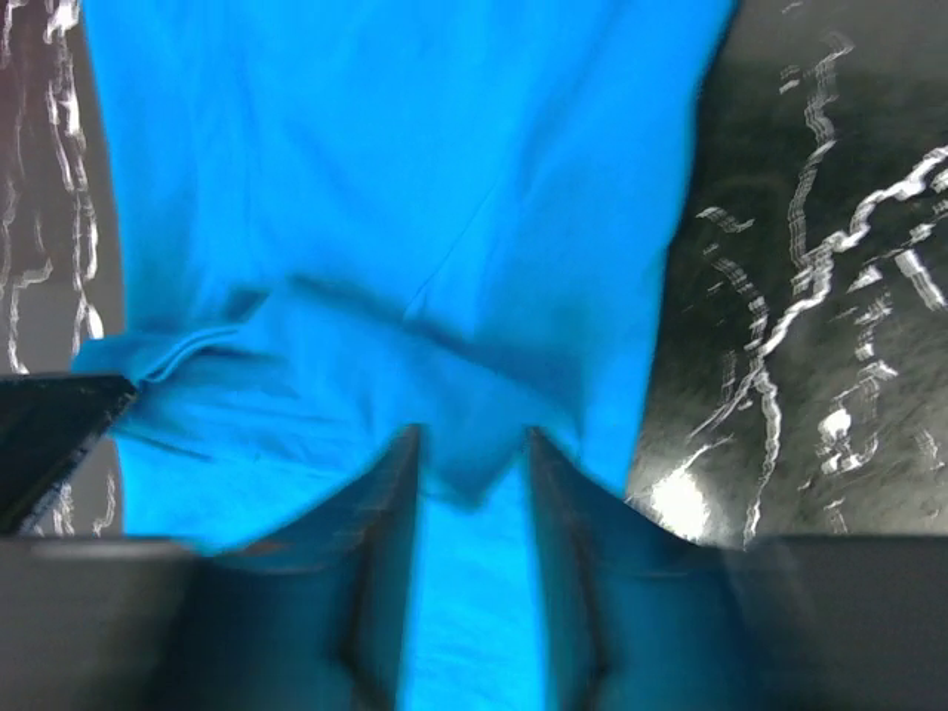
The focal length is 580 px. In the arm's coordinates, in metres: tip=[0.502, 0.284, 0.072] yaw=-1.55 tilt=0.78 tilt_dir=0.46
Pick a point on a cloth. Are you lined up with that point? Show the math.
Cloth: at (400, 211)
Spot straight below the gripper: (530, 396)
Error right in the picture ≈ -0.047 m
Error up in the picture ≈ 0.061 m
Picture right, in the arm's axes = (cos(yaw), sin(yaw)) = (cos(-1.55), sin(-1.55)) = (0.021, -1.000)
Picture up, in the arm's axes = (-sin(yaw), cos(yaw)) = (1.000, 0.021)
Move = error right × picture right + error up × picture up = -0.047 × (0.021, -1.000) + 0.061 × (1.000, 0.021) = (0.060, 0.048) m
Target = tip + move = (0.502, 0.284) + (0.060, 0.048) = (0.562, 0.332) m
Distance to move = √(0.060² + 0.048²) = 0.077 m
Lined up (within 0.02 m)? 0.077 ≥ 0.02, so no
